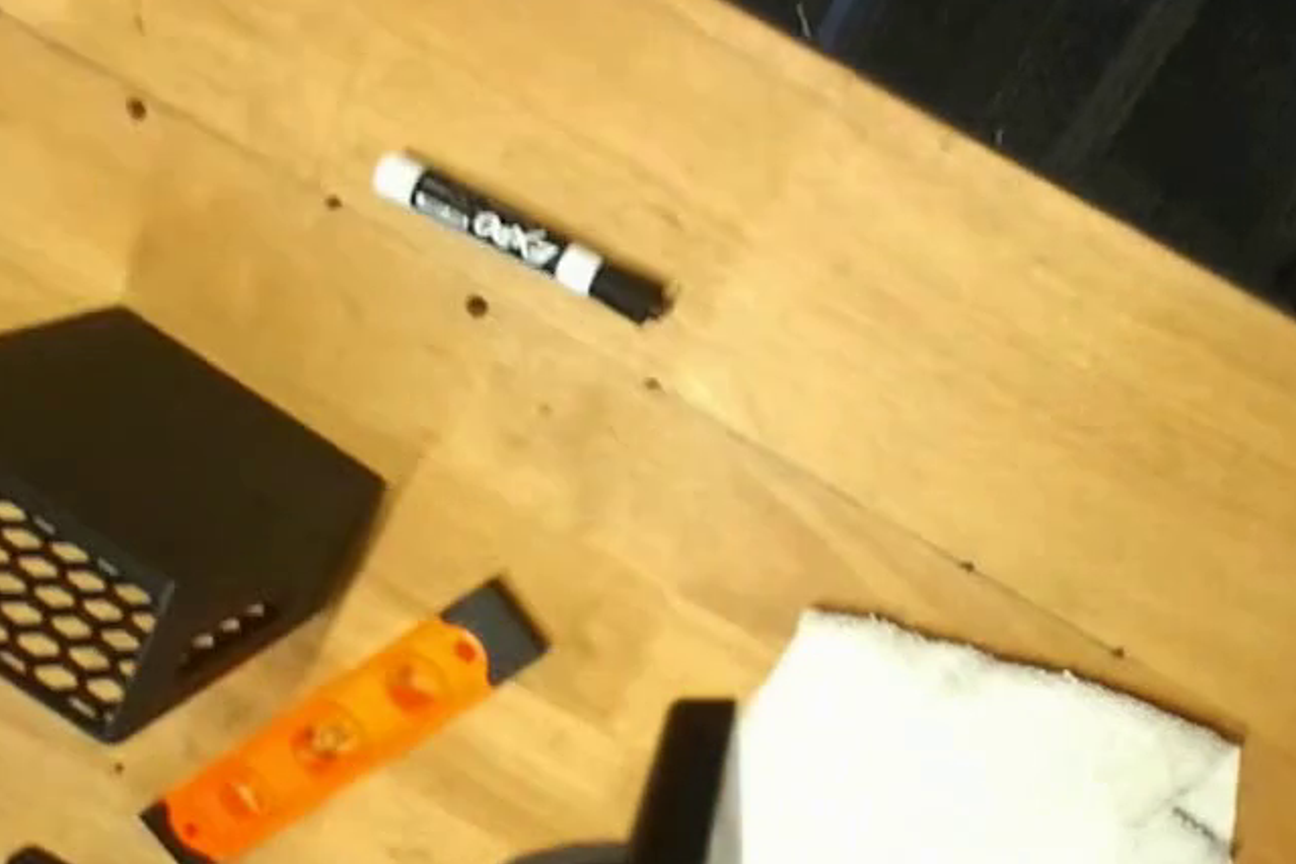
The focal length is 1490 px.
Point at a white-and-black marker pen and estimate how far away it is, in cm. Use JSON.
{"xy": [418, 187], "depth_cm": 57.0}
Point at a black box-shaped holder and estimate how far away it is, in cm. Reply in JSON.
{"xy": [120, 526], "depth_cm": 51.0}
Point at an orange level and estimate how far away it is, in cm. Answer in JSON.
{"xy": [418, 684], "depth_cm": 63.5}
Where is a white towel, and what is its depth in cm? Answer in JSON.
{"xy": [978, 810], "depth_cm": 61.1}
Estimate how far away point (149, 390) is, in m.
0.588
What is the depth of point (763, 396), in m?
0.587
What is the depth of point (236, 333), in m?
0.624
